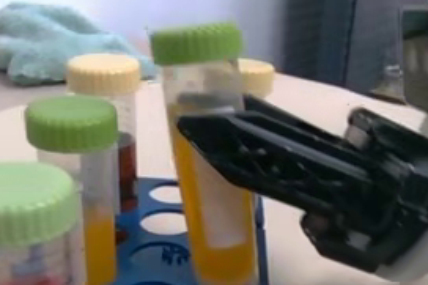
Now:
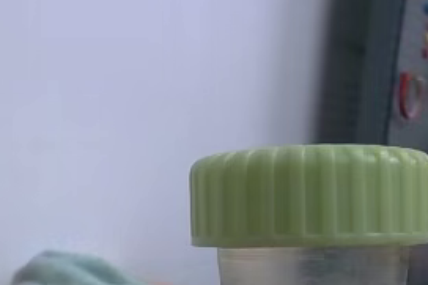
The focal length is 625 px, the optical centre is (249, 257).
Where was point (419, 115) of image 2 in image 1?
out of view
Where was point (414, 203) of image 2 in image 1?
moved
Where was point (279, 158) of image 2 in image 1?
moved
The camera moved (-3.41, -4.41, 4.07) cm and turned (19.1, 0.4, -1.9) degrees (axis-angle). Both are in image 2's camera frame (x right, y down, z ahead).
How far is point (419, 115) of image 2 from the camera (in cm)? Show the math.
In image 1: out of view, so can't triangulate
Depth ≈ 115.0 cm
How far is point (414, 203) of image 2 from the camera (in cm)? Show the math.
In image 1: it moved, so can't triangulate
Depth ≈ 7.9 cm
